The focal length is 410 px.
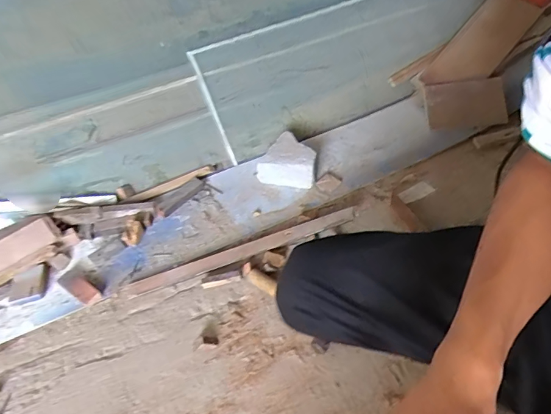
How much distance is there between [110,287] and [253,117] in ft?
1.732

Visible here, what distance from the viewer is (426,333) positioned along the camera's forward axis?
17.56 inches

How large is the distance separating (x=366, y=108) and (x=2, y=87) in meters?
0.884

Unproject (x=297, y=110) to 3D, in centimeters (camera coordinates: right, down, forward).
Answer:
(6.2, -25.9, 111.8)

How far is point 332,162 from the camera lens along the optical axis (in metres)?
1.052

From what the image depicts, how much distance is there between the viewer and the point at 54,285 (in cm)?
88.2

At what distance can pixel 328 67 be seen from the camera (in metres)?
1.142

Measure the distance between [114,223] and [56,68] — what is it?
356 mm

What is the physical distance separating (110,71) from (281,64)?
415mm

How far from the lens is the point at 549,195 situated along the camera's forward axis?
0.325 meters

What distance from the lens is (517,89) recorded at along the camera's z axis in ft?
3.446

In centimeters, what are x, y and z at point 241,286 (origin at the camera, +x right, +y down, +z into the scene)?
(-6.8, 15.9, 84.4)

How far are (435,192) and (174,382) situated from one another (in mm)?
672

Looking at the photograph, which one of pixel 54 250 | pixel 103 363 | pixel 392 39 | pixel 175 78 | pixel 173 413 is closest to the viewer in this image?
pixel 173 413

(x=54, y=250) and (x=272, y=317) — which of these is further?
(x=54, y=250)

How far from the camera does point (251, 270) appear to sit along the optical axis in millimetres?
839

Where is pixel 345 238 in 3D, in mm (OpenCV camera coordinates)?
(96, 43, 558)

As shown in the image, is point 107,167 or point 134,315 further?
point 107,167

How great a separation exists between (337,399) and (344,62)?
876 mm

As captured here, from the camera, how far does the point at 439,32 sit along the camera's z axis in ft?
4.132

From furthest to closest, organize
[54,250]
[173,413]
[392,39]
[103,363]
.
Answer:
[392,39], [54,250], [103,363], [173,413]

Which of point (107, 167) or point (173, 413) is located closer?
point (173, 413)

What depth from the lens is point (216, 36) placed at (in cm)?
105.1
